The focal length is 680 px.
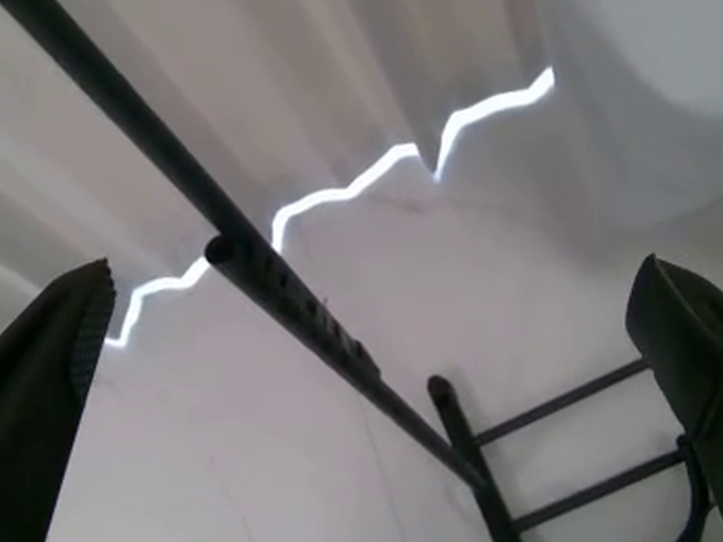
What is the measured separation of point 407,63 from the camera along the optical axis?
1.248 m

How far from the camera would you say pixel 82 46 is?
33.9cm

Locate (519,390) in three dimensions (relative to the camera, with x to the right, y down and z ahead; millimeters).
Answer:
(254, 195, 1109)

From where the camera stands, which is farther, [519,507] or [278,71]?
[278,71]

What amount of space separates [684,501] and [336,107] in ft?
2.868

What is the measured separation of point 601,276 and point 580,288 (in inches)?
1.56

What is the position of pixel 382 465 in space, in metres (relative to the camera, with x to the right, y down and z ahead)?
(0.034, 0.327, 1.127)

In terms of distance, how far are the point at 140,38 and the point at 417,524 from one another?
2.908 feet

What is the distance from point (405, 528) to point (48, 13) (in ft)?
3.080

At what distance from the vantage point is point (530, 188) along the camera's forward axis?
4.244 ft

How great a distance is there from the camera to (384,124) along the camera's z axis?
135.3cm

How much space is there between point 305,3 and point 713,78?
76.3cm

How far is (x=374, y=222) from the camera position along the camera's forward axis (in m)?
1.391

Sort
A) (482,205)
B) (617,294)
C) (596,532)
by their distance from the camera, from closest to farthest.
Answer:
(596,532) < (617,294) < (482,205)

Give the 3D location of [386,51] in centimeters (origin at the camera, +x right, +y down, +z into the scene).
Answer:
(4.2, -38.0, 120.0)

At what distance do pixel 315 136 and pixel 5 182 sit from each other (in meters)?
0.582

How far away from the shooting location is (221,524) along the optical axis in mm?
1179

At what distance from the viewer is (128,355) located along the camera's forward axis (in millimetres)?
1450

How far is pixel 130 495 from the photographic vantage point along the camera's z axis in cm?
127.6

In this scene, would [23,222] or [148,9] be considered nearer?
[148,9]

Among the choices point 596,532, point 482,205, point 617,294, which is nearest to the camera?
point 596,532

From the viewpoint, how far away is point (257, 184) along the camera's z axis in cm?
140.3
